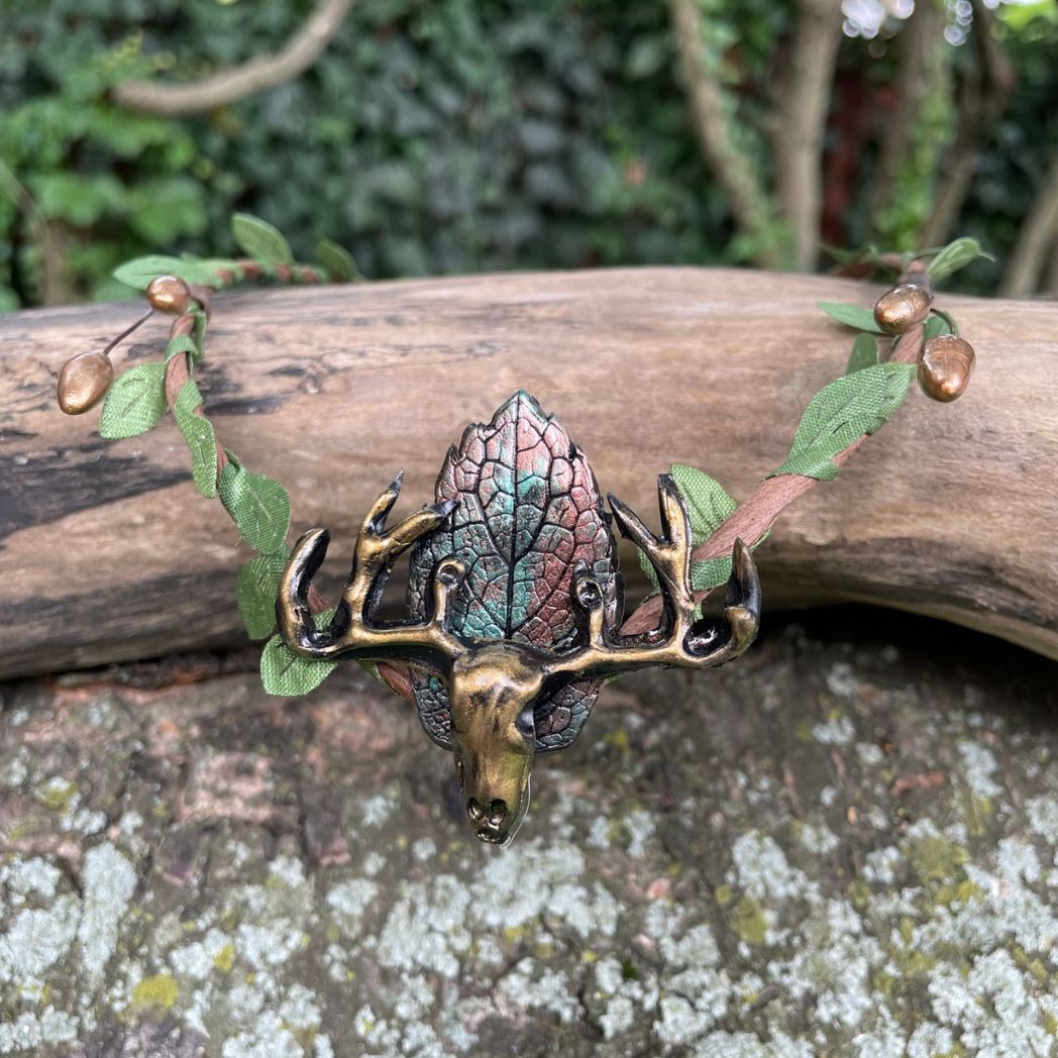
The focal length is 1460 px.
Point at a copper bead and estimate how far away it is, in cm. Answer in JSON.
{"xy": [945, 367], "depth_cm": 24.3}
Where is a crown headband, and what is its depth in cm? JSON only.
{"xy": [509, 533], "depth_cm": 24.5}
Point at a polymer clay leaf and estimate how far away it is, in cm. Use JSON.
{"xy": [516, 550], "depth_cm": 24.5}
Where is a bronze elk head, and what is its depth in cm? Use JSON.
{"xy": [513, 604], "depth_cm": 24.6}
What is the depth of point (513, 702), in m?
0.23
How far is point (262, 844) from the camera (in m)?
0.28
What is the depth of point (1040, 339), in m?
0.27
